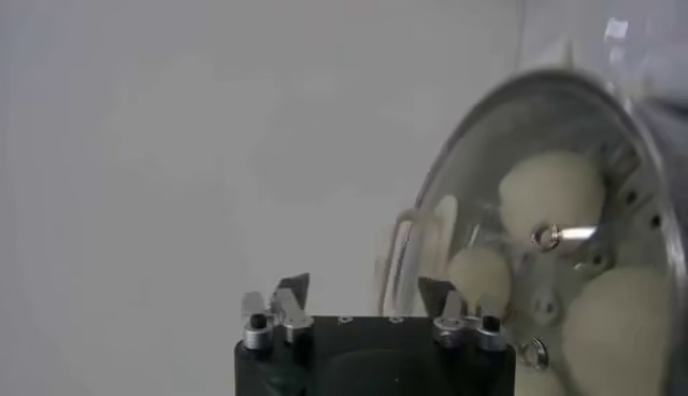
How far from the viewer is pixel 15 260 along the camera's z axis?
45.4 cm

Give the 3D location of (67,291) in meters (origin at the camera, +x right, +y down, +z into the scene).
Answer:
(-0.368, 0.120, 0.461)

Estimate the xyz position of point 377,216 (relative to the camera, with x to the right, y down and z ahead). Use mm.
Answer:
(52, 28, 574)

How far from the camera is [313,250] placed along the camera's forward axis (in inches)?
21.10

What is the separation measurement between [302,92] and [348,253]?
267 millimetres

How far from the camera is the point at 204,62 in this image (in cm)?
53.9

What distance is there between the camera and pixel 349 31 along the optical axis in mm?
606

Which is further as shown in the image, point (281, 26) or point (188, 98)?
point (281, 26)

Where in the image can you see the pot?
[550, 193]

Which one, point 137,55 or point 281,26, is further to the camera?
point 281,26

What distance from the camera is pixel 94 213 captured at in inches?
18.93

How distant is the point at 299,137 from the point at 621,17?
1.662ft

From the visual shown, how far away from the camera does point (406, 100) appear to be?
0.620 meters

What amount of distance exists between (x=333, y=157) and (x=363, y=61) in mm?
180

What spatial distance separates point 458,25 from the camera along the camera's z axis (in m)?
0.677

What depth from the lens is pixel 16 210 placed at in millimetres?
463

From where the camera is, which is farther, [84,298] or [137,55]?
[137,55]

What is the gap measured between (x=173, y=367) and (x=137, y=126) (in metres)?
0.339
